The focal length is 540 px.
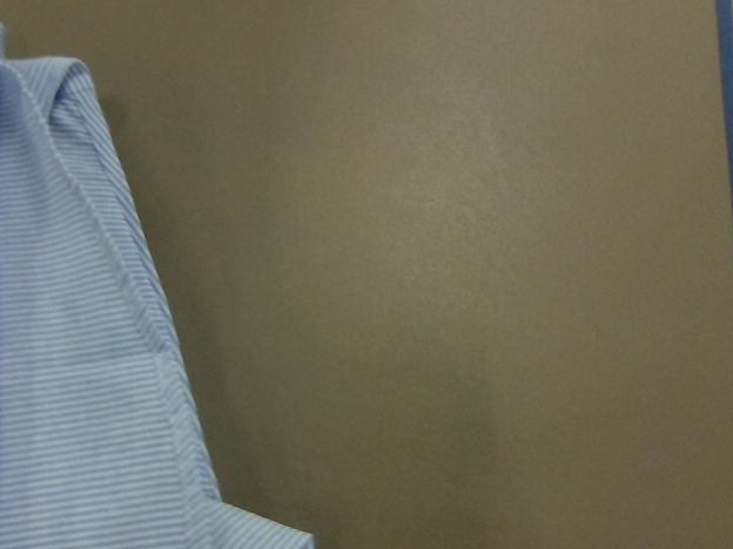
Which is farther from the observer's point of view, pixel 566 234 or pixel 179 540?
pixel 566 234

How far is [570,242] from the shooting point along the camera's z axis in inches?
9.76

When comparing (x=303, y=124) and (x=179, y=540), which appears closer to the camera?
(x=179, y=540)

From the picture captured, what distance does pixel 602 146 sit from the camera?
0.266m

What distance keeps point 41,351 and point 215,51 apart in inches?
5.99

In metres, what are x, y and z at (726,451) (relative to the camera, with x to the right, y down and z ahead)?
(0.151, 0.074, 0.227)

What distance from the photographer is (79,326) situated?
0.206 m

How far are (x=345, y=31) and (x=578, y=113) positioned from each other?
12.2 centimetres

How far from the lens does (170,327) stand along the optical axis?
211 millimetres

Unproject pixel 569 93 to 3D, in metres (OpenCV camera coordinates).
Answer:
(0.102, -0.091, 0.273)

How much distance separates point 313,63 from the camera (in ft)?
0.852

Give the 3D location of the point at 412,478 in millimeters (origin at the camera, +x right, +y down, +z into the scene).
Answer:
(18, 78, 208)

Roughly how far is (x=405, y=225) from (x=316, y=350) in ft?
0.222

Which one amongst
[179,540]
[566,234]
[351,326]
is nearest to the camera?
[179,540]

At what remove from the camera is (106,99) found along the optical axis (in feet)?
0.787

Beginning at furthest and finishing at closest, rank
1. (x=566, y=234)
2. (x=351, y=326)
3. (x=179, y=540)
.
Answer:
(x=566, y=234) → (x=351, y=326) → (x=179, y=540)

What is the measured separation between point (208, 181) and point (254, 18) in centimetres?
9.0

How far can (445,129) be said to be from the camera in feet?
0.845

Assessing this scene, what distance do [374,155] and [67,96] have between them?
132mm

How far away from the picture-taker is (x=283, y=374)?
8.38 inches

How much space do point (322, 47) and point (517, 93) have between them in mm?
98

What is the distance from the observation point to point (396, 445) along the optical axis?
8.28 inches

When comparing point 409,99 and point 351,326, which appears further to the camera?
point 409,99
